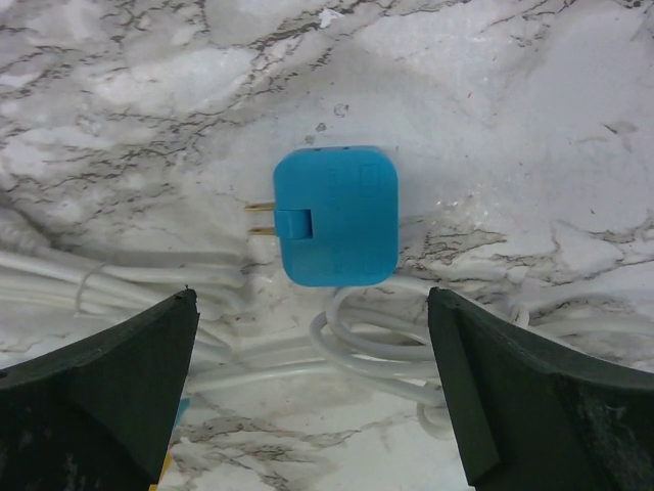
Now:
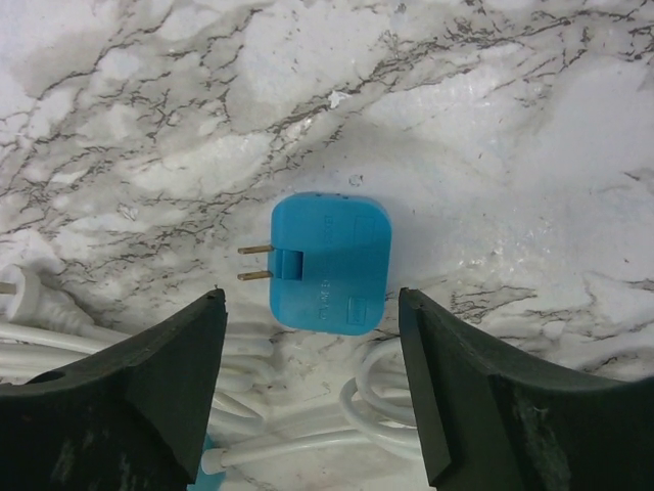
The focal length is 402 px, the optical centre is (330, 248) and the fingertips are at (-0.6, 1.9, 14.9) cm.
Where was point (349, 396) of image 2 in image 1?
[319, 329]
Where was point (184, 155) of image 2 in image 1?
[155, 67]
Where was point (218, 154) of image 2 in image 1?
[193, 69]
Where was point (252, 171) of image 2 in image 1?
[231, 91]
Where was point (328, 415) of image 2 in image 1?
[296, 347]
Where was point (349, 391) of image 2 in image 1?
[319, 324]
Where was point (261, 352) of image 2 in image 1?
[231, 283]
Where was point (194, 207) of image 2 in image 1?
[165, 126]
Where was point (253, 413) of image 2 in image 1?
[221, 342]
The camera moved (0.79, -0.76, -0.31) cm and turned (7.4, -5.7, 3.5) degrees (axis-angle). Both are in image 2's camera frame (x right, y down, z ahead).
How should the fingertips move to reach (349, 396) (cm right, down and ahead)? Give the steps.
Match in image 1: (319, 329)
Lens distortion: small
With the camera's turn undone = (319, 329) rotated by (-7.4, 5.7, -3.5) degrees = (366, 384)
Shift in x = 366 - 349 = 17 px
Pixels from centre = 366 - 330 = 36 px
Depth = (focal length * move right - pixels from centre * move ahead) / shift = (402 * 0.79 - 36 * (-0.31)) / 17 = (317.58 - (-11.16)) / 17 = 328.74 / 17 = 19.3 cm
Right of the camera = (x - centre x) * depth / focal length = (349 - 330) * 19.3 / 402 = 0.9 cm
Down from the camera = (y - centre y) * depth / focal length = (396 - 248) * 19.3 / 402 = 7.1 cm
Offset = (right, down, depth) - fingertips = (0.9, 7.1, 19.3) - (-0.6, 1.9, 14.9) = (1.5, 5.2, 4.4) cm
Is that point where the fingertips would close? no
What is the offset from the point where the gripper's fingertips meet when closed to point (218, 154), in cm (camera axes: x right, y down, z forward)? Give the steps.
Match in image 1: (193, 69)
Lens distortion: small
With the camera's turn undone = (193, 69) rotated by (-7.4, 5.7, -3.5) degrees = (233, 139)
Shift in x = 233 - 218 = 15 px
Pixels from centre = 233 - 330 = -97 px
Depth = (focal length * move right - pixels from centre * move ahead) / shift = (402 * 0.79 - (-97) * (-0.31)) / 15 = (317.58 - 30.07) / 15 = 287.51 / 15 = 19.2 cm
Right of the camera = (x - centre x) * depth / focal length = (218 - 330) * 19.2 / 402 = -5.3 cm
Down from the camera = (y - centre y) * depth / focal length = (154 - 248) * 19.2 / 402 = -4.5 cm
Offset = (right, down, depth) - fingertips = (-5.3, -4.5, 19.2) - (-0.6, 1.9, 14.9) = (-4.7, -6.4, 4.3) cm
Is that point where the fingertips would close? no
